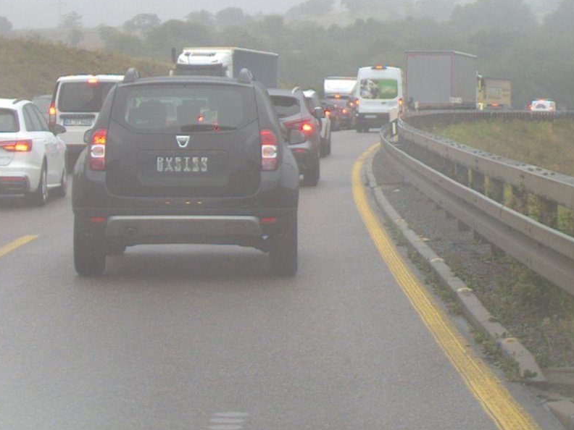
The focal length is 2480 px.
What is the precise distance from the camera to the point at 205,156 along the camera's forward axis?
62.4 ft

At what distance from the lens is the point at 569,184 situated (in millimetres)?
16039

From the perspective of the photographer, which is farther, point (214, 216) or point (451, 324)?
point (214, 216)

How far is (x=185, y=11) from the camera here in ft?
62.2

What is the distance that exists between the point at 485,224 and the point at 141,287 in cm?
378

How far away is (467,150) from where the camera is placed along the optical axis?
1609 cm

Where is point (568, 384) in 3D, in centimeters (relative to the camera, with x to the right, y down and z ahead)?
(180, 108, 1604)

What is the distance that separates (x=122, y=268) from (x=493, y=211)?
430 cm

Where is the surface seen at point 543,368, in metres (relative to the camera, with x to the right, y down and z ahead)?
(1.64, 0.98, 16.01)

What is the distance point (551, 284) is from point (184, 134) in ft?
13.5

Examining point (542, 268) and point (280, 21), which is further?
point (280, 21)

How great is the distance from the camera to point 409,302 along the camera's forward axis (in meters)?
16.1

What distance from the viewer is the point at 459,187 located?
16077 millimetres

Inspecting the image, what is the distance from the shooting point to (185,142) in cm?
1896

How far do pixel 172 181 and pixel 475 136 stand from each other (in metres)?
3.51

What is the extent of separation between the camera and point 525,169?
1601 cm

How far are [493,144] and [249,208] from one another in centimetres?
338

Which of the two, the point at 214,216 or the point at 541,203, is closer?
the point at 541,203

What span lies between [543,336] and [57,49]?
16.4 feet

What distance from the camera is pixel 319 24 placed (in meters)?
16.0

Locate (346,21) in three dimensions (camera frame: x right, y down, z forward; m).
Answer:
(0.46, -1.47, 18.98)
